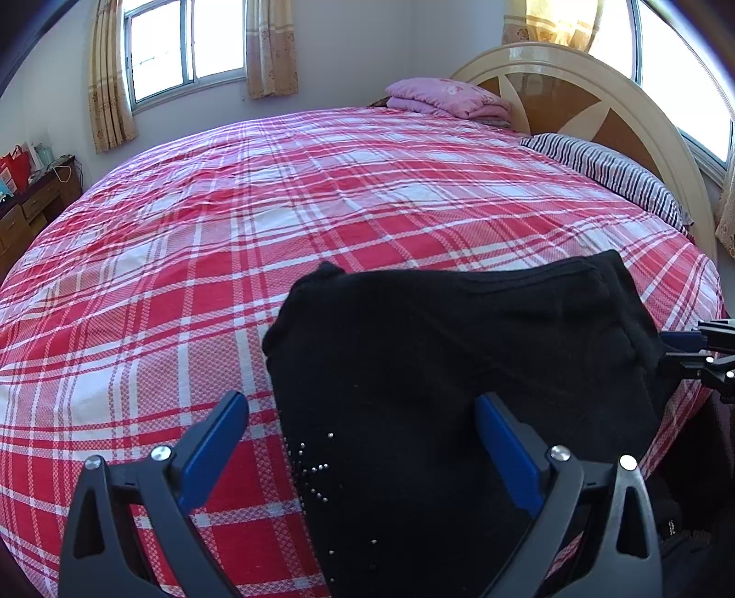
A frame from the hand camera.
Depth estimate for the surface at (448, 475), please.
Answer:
Roughly 88 millimetres.
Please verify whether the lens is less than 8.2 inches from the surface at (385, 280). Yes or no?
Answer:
Yes.
